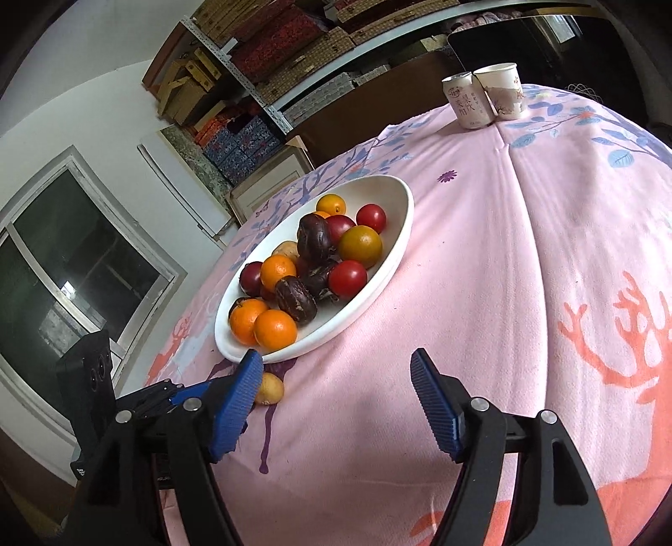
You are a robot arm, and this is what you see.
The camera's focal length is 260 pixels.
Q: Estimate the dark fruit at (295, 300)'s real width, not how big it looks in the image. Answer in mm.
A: 27 millimetres
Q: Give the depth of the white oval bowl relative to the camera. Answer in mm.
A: 267 millimetres
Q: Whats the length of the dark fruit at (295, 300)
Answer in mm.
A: 42 millimetres
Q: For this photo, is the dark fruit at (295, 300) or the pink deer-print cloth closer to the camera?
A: the pink deer-print cloth
